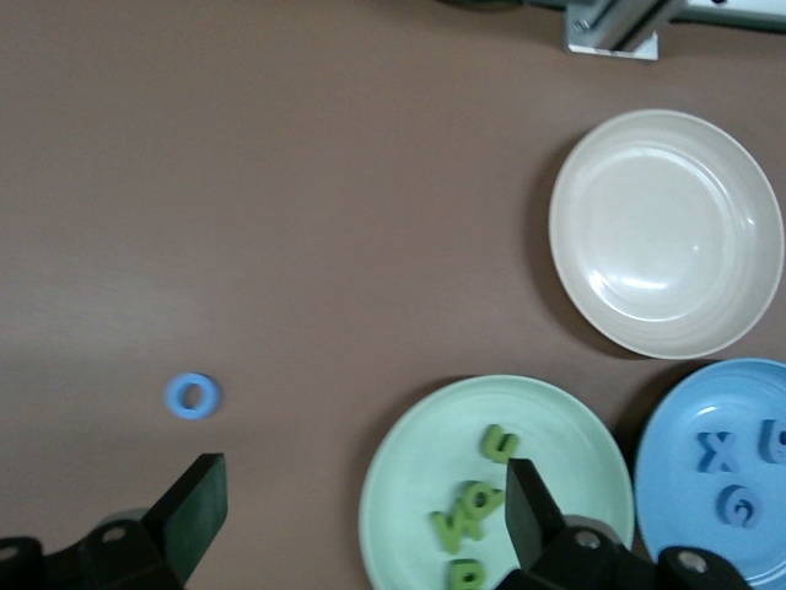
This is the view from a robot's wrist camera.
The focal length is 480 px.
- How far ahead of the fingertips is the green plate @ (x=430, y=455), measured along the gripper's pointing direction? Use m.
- Along the tool axis, the green plate @ (x=430, y=455) sits beyond the tool tip by 0.184 meters.
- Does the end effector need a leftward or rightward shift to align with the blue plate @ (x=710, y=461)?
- The side of the gripper that the blue plate @ (x=710, y=461) is on is the right.
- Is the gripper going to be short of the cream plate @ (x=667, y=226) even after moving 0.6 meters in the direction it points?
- No.
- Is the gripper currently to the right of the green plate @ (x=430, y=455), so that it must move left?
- No.
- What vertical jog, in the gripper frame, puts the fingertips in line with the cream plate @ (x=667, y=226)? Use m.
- On the wrist cam picture, the cream plate @ (x=667, y=226) is away from where the fingers aim, vertically, by 0.103 meters up.
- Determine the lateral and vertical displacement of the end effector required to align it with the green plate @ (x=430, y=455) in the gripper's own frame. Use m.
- Aligning the claw with the green plate @ (x=430, y=455) in the gripper frame takes 0.035 meters right and 0.069 meters down.
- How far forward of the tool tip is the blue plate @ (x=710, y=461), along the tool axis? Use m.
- The approach depth from the fingertips to the blue plate @ (x=710, y=461) is about 0.203 meters.
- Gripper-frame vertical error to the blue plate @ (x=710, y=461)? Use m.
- For the arm to point straight at the blue plate @ (x=710, y=461), its up/down shift in the end effector's frame is 0.084 meters down.
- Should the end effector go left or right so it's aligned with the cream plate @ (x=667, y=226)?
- The lateral correction needed for the cream plate @ (x=667, y=226) is to the right.
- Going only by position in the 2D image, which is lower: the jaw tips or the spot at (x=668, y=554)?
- In the 2D image, the spot at (x=668, y=554) appears lower than the jaw tips.
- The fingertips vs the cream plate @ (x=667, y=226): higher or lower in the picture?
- In the picture, the fingertips appear lower than the cream plate @ (x=667, y=226).
